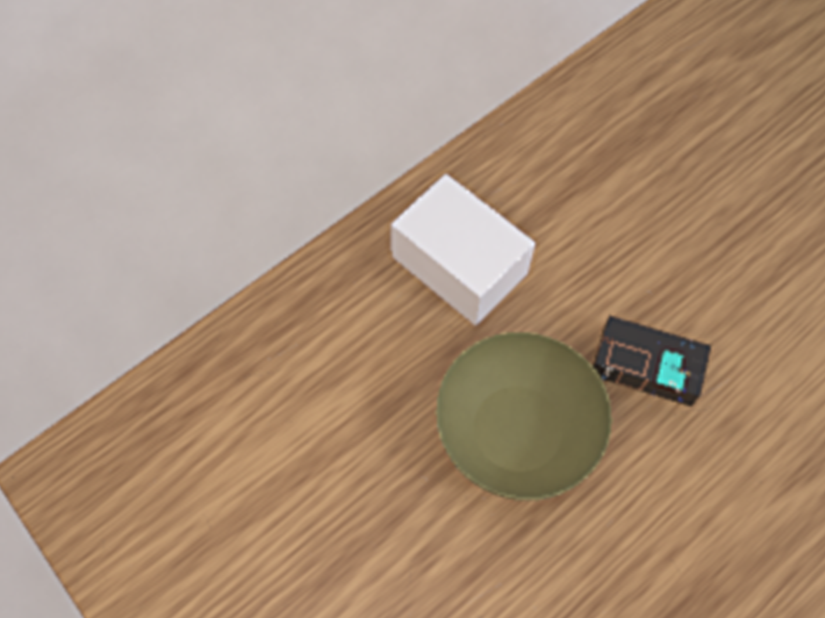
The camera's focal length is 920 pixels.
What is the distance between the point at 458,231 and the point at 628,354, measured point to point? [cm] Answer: Approx. 17.1cm.
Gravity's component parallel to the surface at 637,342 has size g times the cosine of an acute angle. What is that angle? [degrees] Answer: Approx. 90°.
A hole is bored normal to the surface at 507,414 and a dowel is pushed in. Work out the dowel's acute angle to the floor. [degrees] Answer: Approx. 90°.
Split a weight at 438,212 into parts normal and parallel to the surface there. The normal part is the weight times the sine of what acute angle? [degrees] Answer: Approx. 90°.
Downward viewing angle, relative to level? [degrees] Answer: Approx. 65°.
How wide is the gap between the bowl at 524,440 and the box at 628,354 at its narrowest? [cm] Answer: Approx. 1.2cm.
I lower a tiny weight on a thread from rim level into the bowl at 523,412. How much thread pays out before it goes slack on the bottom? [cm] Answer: Approx. 4.1cm.
